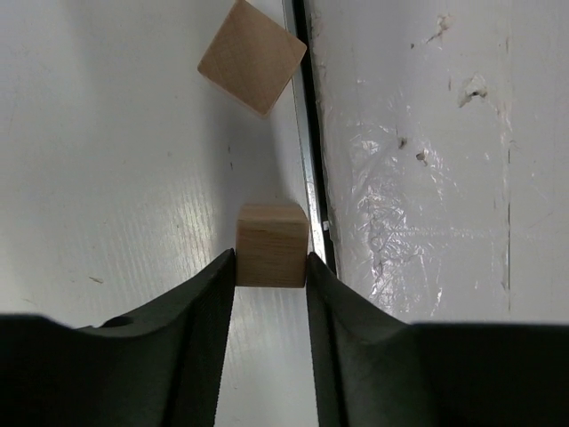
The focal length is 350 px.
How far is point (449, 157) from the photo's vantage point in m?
0.164

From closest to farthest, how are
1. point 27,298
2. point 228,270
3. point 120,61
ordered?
point 228,270
point 120,61
point 27,298

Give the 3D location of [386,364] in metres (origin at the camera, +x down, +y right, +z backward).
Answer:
(0.017, 0.012, -0.040)

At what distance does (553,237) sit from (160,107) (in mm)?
209

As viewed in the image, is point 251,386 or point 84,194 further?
point 251,386

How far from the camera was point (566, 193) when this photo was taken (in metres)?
0.178

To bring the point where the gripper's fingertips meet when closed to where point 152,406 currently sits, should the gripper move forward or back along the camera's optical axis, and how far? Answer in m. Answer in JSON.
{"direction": "back", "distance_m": 0.086}

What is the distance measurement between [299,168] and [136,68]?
85 millimetres

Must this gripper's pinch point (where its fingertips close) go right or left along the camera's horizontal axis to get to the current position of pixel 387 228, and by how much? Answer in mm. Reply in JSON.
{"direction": "right", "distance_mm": 57}

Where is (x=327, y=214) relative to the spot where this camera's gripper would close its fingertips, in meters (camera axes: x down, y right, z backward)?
(-0.018, 0.027, -0.020)

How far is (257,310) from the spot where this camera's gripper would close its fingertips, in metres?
0.044

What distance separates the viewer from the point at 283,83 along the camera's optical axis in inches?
5.13

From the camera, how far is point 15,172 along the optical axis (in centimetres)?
15.8

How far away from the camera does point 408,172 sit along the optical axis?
16.4 cm

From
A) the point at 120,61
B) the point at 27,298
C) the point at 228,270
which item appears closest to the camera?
the point at 228,270

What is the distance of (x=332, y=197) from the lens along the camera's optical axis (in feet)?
0.546

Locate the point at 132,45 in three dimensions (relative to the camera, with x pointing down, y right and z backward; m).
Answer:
(-0.074, -0.065, -0.150)

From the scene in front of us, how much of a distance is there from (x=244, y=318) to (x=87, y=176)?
0.336ft

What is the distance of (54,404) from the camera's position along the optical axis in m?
0.039

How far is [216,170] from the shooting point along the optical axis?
16.3 centimetres

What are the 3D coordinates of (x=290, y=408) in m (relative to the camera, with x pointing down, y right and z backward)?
(0.108, 0.004, -0.194)

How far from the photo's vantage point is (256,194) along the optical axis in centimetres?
16.7

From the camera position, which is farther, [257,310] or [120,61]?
[257,310]

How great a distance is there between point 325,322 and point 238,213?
8.5 centimetres

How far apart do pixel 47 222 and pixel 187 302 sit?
11.7cm

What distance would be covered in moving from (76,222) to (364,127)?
0.143 m

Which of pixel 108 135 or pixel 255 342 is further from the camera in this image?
pixel 255 342
